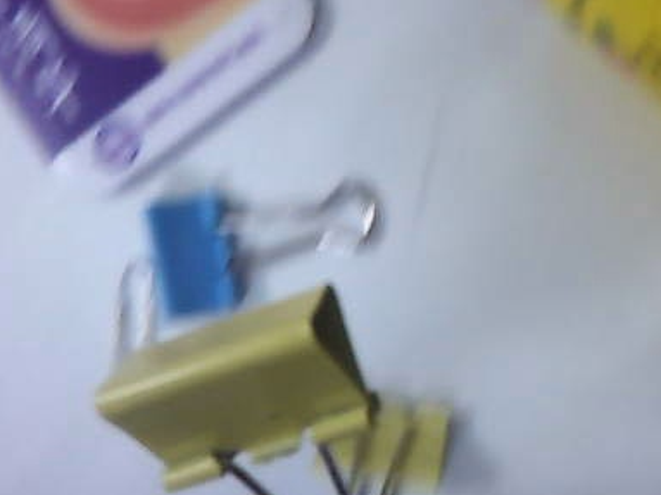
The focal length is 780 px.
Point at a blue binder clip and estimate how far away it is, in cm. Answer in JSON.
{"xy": [197, 231], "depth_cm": 16.9}
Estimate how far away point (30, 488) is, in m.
0.178
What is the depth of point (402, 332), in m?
0.168
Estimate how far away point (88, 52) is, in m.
0.176
